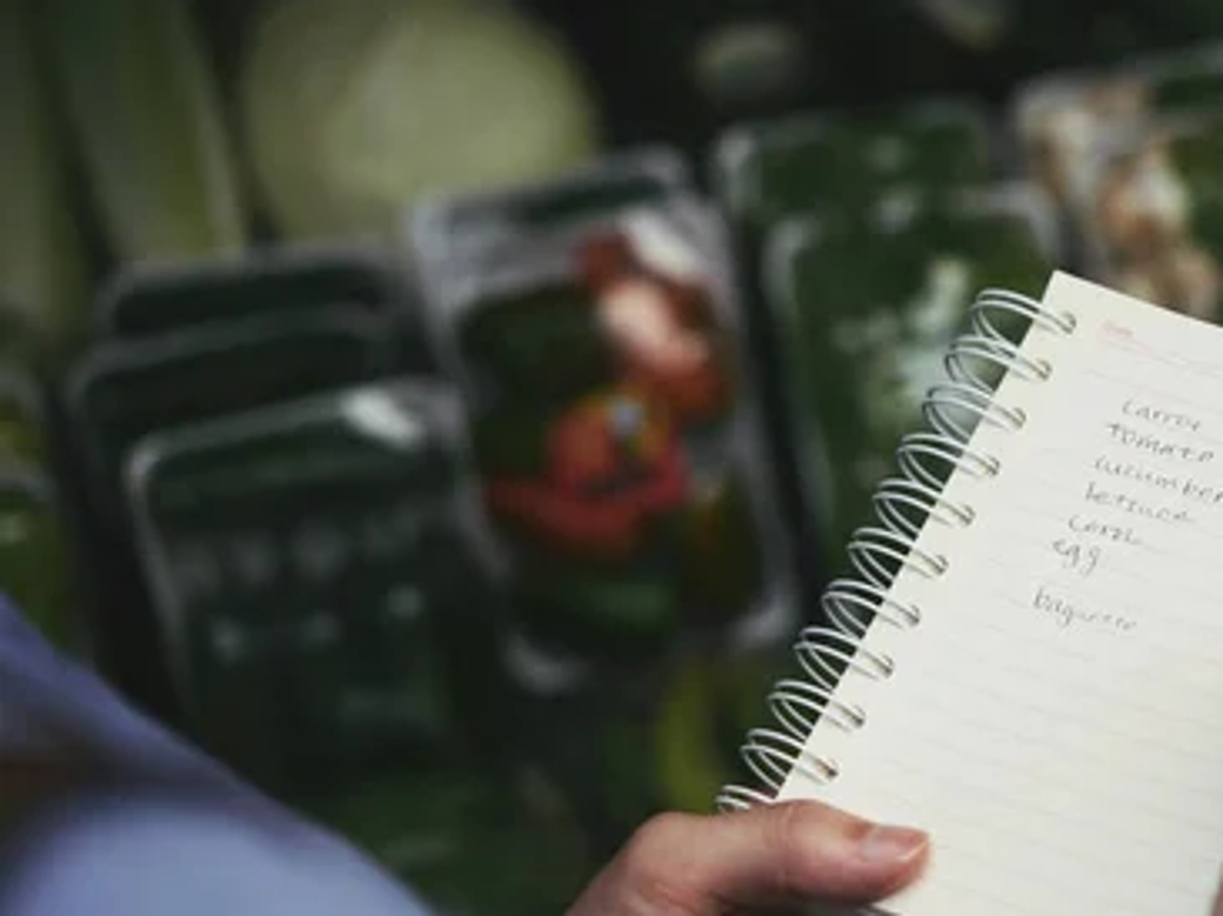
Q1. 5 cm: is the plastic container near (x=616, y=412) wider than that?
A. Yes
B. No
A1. A

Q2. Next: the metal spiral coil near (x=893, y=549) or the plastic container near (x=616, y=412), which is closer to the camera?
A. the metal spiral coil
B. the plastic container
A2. A

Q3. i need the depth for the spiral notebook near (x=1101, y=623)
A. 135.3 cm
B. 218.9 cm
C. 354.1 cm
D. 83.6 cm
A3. D

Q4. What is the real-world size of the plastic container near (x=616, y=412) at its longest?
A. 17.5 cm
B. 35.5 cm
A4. A

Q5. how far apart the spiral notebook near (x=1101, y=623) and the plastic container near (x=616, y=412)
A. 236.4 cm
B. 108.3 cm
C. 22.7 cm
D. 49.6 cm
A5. D

